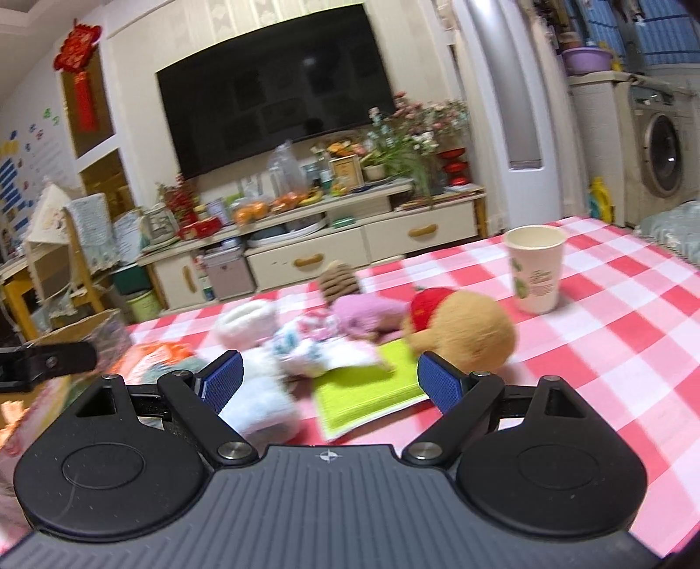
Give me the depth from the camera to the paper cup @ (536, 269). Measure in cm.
31.1 cm
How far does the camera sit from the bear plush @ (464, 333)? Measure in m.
0.248 m
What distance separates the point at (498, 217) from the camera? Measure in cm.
142.1 cm
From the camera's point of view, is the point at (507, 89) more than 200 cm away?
no
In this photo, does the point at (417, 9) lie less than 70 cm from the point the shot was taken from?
no
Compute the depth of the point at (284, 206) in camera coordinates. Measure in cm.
148.3 cm
